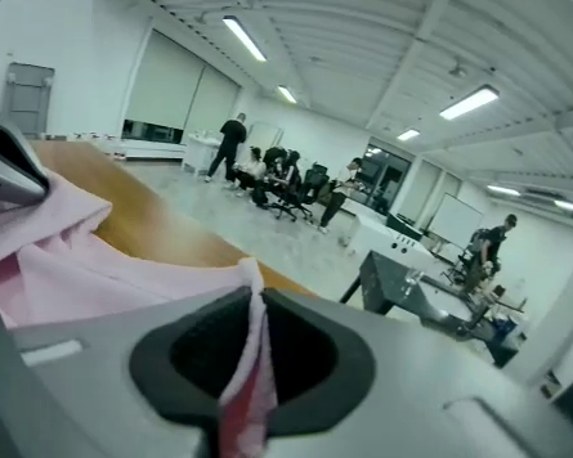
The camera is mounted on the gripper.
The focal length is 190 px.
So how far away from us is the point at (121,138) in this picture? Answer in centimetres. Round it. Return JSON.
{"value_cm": 258}
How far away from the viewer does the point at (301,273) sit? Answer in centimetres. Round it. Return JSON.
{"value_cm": 230}
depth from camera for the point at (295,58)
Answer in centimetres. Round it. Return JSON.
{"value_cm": 274}
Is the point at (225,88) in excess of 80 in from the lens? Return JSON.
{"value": true}
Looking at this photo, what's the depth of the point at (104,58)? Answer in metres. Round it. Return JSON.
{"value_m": 1.40}
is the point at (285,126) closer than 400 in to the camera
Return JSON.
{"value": true}
